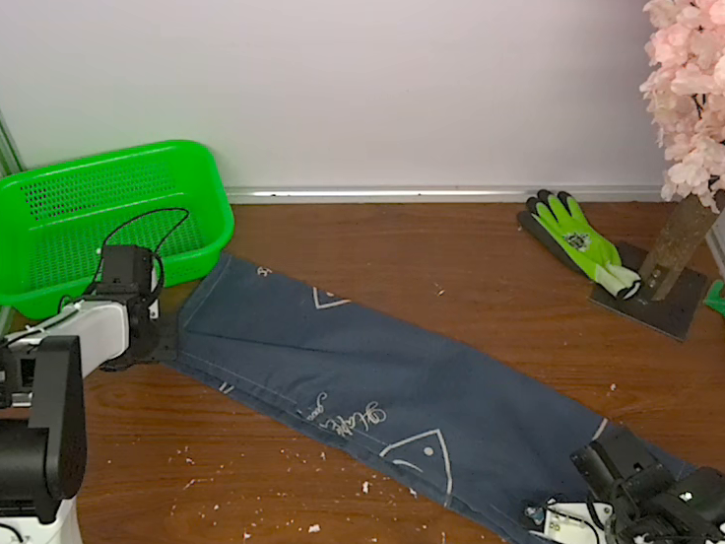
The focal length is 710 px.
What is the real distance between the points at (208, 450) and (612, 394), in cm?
55.9
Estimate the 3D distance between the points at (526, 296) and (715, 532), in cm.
55.8
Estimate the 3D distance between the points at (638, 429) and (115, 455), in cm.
69.8
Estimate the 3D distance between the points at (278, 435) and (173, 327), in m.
0.201
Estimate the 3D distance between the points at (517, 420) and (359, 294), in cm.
30.2
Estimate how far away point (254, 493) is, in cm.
90.3
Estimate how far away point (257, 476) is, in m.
0.922
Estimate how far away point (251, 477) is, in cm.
92.3
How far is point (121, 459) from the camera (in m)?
0.935
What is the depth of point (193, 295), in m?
1.094
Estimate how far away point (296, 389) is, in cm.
97.8
